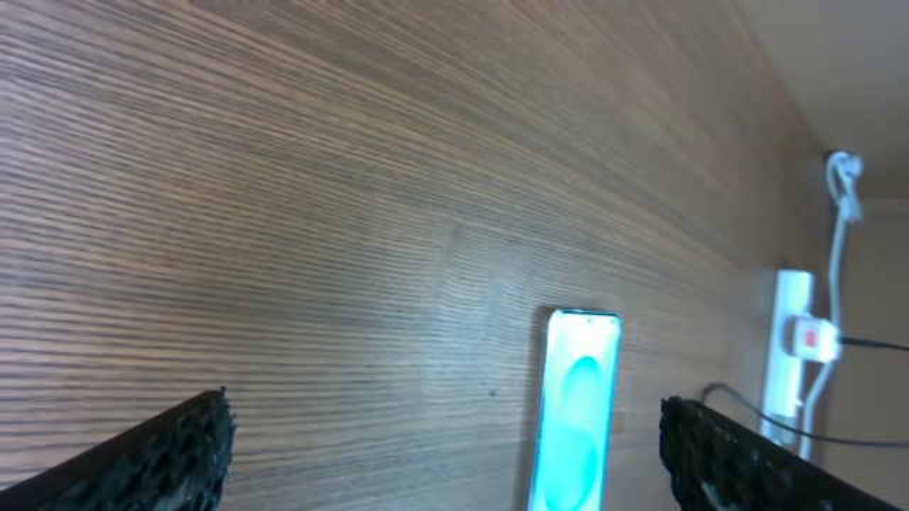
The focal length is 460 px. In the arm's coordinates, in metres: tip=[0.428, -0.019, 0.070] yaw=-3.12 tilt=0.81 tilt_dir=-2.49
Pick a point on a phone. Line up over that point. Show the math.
Phone: pixel (583, 334)
Going straight down, the gripper lands at: (294, 349)
Offset right in the image ≈ 0.165 m
Offset up in the image ≈ -0.013 m (measured in the arm's xy plane; from this camera angle, the point appears above the landing spot)
Image right, in the arm's axes = (cos(yaw), sin(yaw)) = (cos(-3.12), sin(-3.12)) = (-1.000, -0.022)
Image up, in the arm's axes = (-sin(yaw), cos(yaw)) = (0.022, -1.000)
Move = offset right * image right + offset up * image up = 0.165 * (-1.000, -0.022) + (-0.013) * (0.022, -1.000) = (-0.165, 0.009) m
Target = tip + move = (0.428, -0.019) + (-0.165, 0.009) = (0.263, -0.010) m
Length of the move = sqrt((-0.165)^2 + 0.009^2) = 0.165 m
Lined up to begin with (within 0.02 m)? 0.165 >= 0.02, so no
